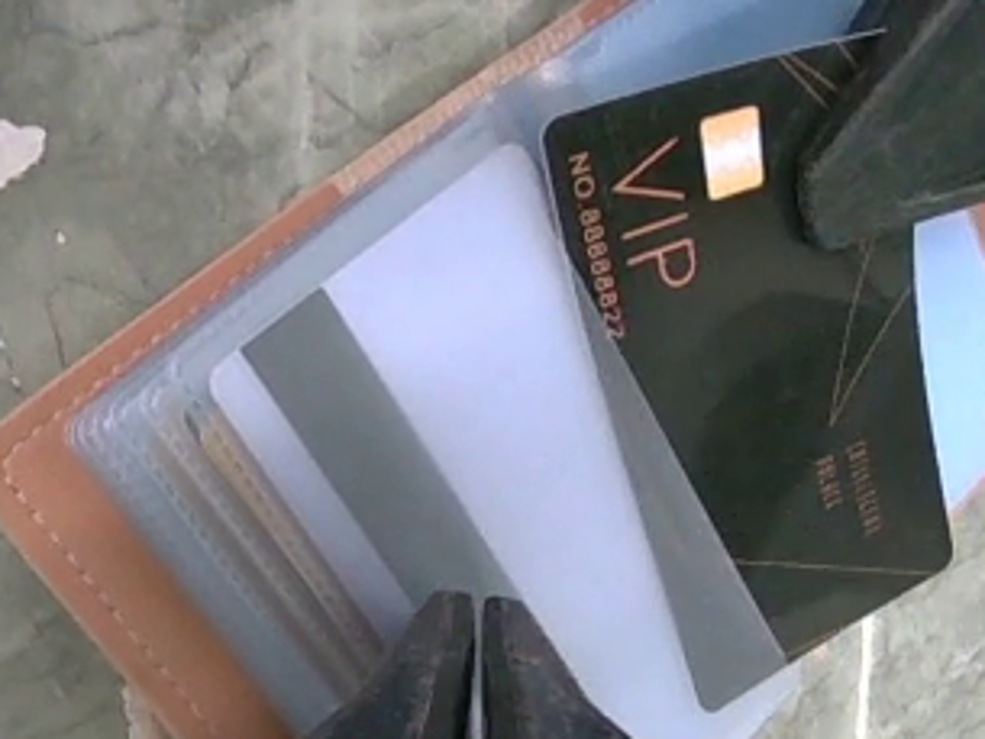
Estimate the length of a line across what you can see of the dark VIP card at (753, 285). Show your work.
True size ≈ 8.3 cm
Edges: (687, 82), (862, 616)
Size in the image = √((862 − 687)² + (616 − 82)²) = 562 px
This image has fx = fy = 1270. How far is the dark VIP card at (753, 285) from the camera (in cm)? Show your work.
Depth = focal length × true size / size in the image = 1270 × 8.3 / 562 = 18.8 cm
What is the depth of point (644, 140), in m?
0.165
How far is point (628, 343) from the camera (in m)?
0.170
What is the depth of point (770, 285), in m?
0.175
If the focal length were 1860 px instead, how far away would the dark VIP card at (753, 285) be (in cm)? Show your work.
Depth = focal length × true size / size in the image = 1860 × 8.3 / 562 = 27.5 cm
